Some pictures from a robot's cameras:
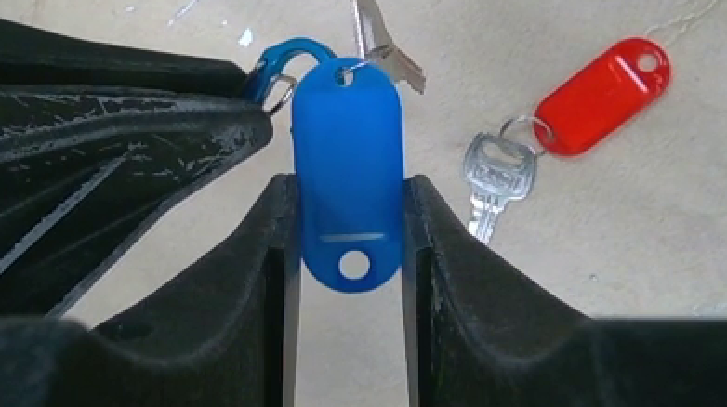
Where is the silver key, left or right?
right
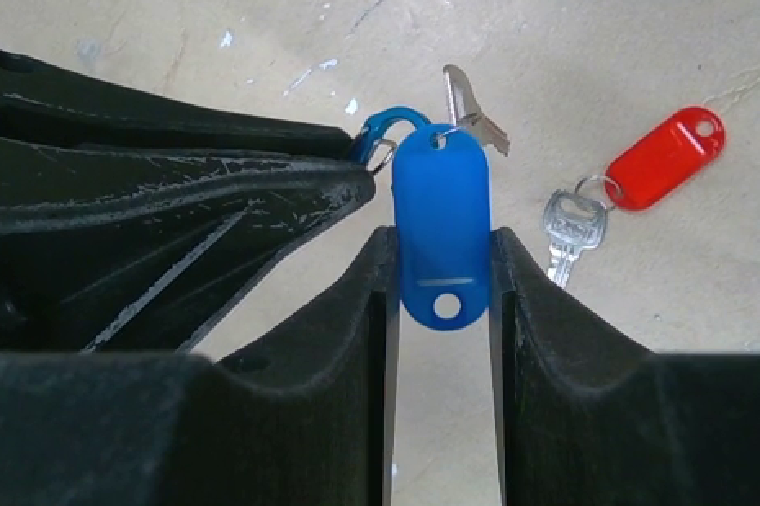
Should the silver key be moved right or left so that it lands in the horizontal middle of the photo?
left
